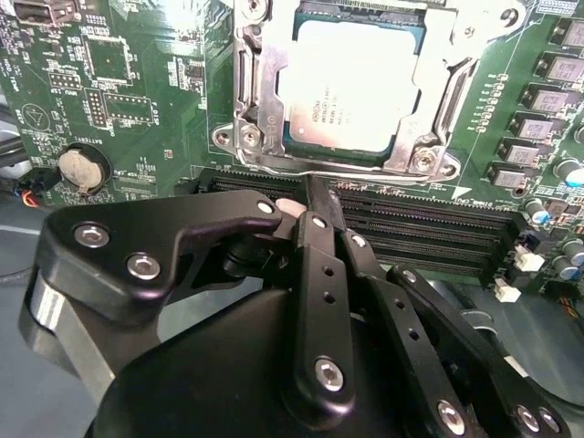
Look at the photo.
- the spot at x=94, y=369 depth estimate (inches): 2.4
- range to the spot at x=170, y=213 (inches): 3.4
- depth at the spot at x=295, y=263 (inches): 3.8
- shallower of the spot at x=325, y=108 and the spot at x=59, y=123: spot at x=325, y=108
